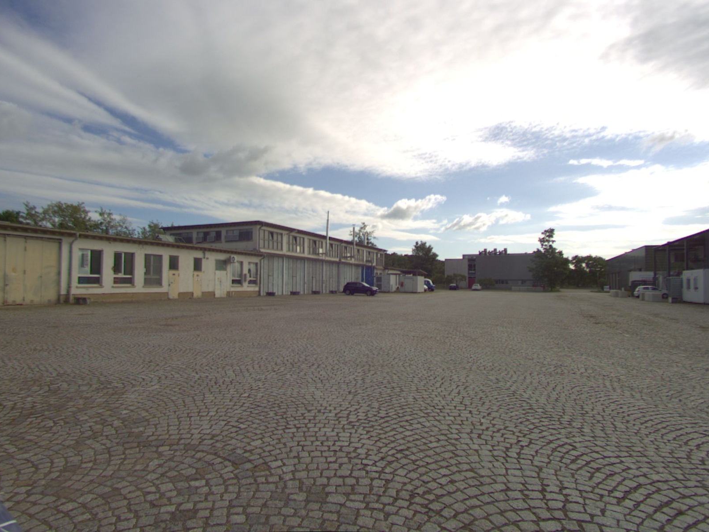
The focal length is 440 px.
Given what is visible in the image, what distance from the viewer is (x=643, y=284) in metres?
66.1

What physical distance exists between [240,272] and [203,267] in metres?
5.38

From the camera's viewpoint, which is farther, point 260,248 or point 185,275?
point 260,248

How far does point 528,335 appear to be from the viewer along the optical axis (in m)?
13.6

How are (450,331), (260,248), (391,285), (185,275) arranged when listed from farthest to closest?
(391,285), (260,248), (185,275), (450,331)

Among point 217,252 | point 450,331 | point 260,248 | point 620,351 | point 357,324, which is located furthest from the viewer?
point 260,248

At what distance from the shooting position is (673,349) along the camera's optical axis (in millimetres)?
11745

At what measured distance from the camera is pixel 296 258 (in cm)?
5057

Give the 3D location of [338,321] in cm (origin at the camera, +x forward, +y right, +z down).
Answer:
(1674, -61, 203)

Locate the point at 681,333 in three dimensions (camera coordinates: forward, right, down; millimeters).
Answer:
(15977, 11105, 2230)

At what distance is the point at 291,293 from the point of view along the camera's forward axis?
49.9 m

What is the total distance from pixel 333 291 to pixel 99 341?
167 ft

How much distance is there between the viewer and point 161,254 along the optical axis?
103 feet

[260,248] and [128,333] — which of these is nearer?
[128,333]

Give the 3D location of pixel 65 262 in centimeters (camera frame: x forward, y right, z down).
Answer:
(2464, -1686, -19)

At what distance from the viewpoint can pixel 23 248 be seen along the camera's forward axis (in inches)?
890

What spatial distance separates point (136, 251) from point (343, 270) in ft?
122

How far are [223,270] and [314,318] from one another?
22.2 m

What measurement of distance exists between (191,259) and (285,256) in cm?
1527

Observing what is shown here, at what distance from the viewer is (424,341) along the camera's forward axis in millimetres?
10841

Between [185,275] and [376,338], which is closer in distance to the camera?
[376,338]

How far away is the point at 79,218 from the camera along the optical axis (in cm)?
7325

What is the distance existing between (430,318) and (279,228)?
3016cm
